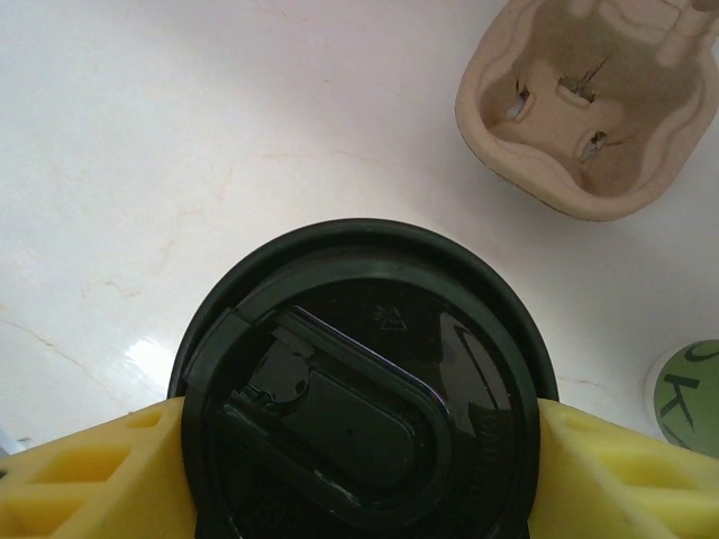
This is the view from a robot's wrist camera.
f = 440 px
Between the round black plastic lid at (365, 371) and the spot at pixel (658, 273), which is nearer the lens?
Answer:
It's the round black plastic lid at (365, 371).
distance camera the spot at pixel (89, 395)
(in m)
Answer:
Close to 0.256 m.
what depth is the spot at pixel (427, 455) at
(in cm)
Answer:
I'd say 8.3 cm.
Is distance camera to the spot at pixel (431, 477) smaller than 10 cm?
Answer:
yes
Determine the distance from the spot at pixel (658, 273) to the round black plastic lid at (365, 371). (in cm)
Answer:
Close to 23.3 cm.
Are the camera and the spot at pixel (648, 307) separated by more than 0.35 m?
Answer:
no
